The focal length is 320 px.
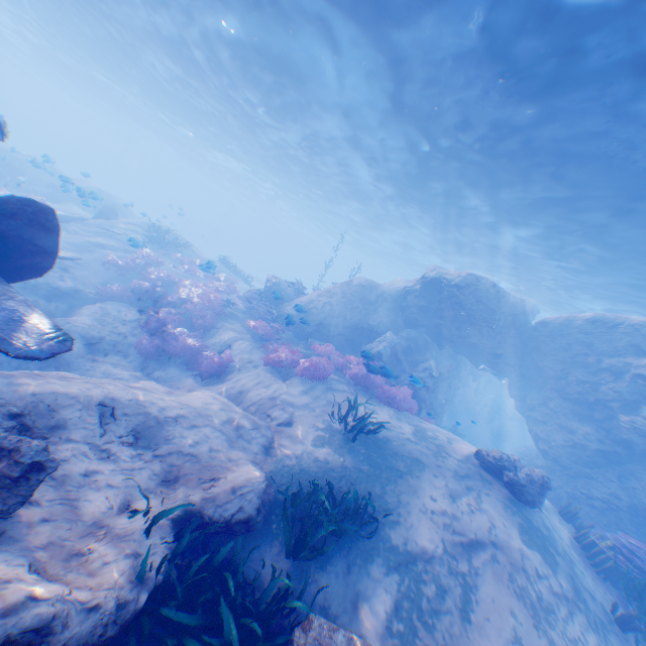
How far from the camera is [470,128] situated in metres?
12.4

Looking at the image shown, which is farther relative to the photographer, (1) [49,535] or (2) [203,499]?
(2) [203,499]

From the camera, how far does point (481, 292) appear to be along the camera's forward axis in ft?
49.1

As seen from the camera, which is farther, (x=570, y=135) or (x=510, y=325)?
(x=510, y=325)

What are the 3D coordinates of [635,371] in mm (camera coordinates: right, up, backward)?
(12128, -1900, -12539)

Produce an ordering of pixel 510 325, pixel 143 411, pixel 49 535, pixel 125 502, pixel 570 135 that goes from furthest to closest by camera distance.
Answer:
pixel 510 325, pixel 570 135, pixel 143 411, pixel 125 502, pixel 49 535

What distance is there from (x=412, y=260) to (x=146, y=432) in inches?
1487

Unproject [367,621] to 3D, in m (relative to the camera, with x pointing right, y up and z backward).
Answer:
(0.70, -4.65, -5.04)

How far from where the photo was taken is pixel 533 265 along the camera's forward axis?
72.2 ft

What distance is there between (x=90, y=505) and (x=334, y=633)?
3.76m

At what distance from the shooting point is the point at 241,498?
554 cm

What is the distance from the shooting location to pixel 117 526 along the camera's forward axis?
178 inches

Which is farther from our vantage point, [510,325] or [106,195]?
[106,195]

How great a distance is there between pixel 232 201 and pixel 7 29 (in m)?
47.2

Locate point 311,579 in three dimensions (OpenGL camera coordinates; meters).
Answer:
(-0.19, -4.20, -5.29)

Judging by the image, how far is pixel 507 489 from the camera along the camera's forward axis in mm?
8812

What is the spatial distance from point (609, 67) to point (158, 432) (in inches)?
528

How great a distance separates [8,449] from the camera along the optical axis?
12.5 ft

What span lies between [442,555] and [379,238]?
114 feet

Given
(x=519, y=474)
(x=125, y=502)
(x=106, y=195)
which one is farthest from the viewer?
(x=106, y=195)

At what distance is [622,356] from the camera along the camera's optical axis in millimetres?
13195

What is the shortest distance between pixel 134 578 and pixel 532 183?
1733 cm

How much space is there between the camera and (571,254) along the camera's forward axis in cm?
1780
